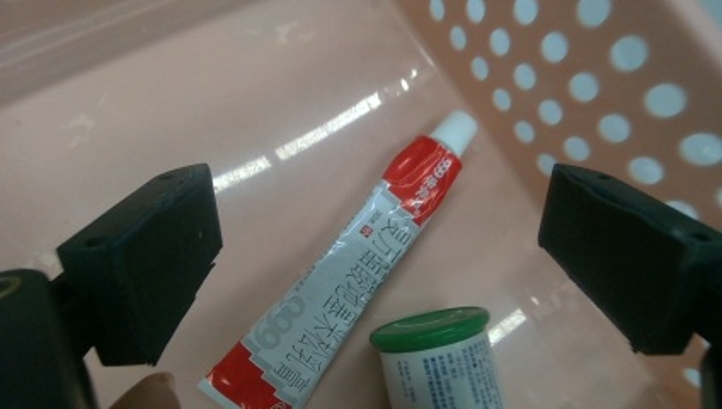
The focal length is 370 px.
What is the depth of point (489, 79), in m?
0.14
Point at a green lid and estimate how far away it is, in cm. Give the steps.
Position in the image: (431, 328)
Edge pixels: (372, 343), (490, 316)
Size in the image = √((490 - 372)² + (343 - 316)²) = 121 px
Physical size ≈ 3.7 cm
Depth = focal length × physical size / size in the image = 370 × 3.7 / 121 = 11.3 cm
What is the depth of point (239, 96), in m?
0.15
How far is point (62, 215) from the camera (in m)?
0.14
